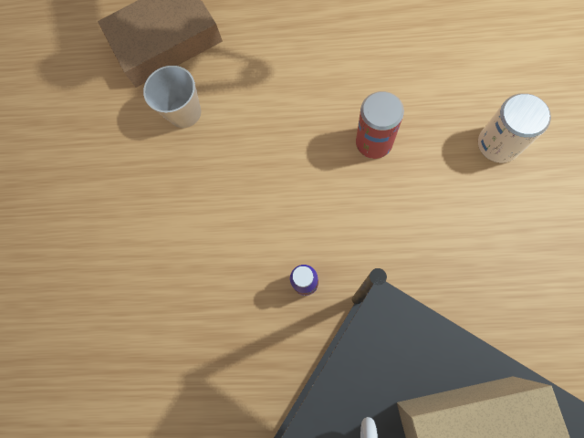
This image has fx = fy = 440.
Prompt: Depth to the cup at 173,94, please. [cm] Tell me briefly.
Response: 81.5 cm or so.

Prompt: Depth to the can at 379,124, please. [cm] Tell me briefly.
Response: 66.0 cm or so.

Prompt: Depth to the spot at 567,410, please. [cm] Tell me briefly.
Response: 37.9 cm or so.

Prompt: Depth to the bottle at 304,279, please. [cm] Tell me briefly.
Response: 64.5 cm or so.

Prompt: Depth to the spot at 452,265, please. [cm] Tell me briefly.
Response: 72.0 cm or so.

Prompt: Depth to the spot at 207,43, please. [cm] Tell me briefly.
Response: 84.4 cm or so.

